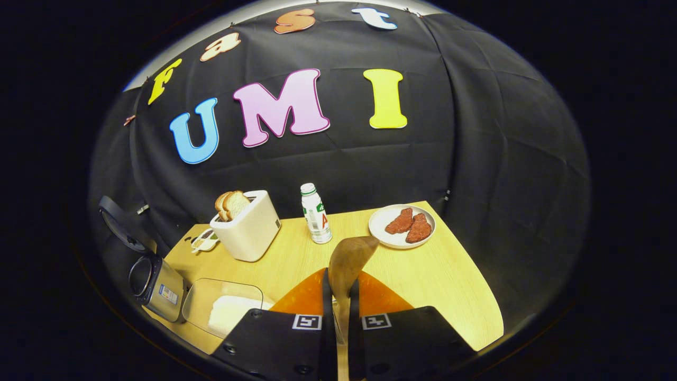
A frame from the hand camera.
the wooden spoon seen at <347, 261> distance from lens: 11 cm.
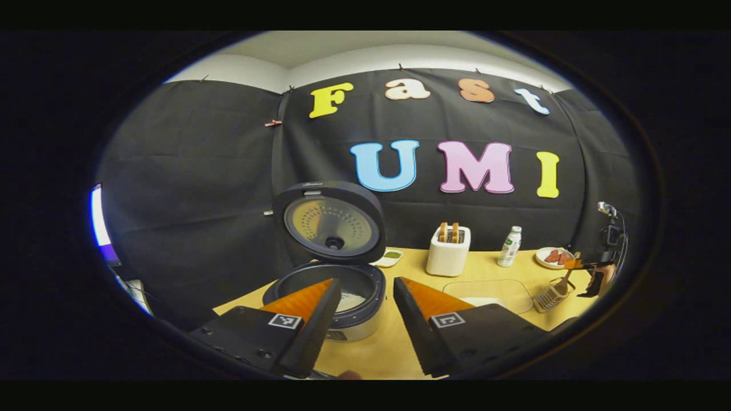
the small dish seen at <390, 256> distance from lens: 75 cm.
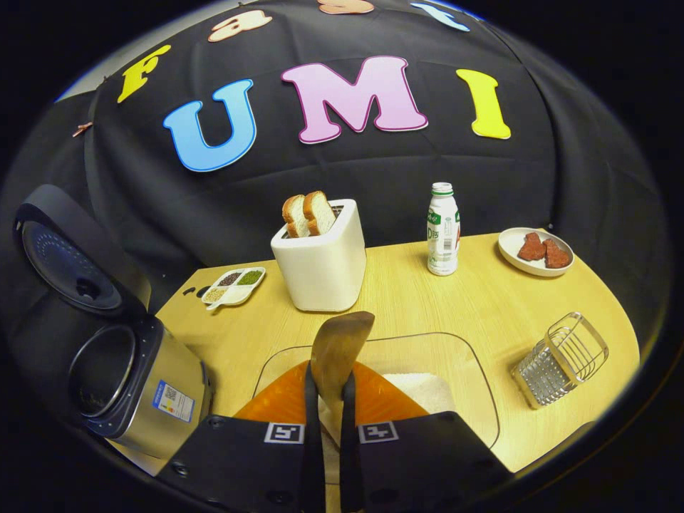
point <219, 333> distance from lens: 39 cm.
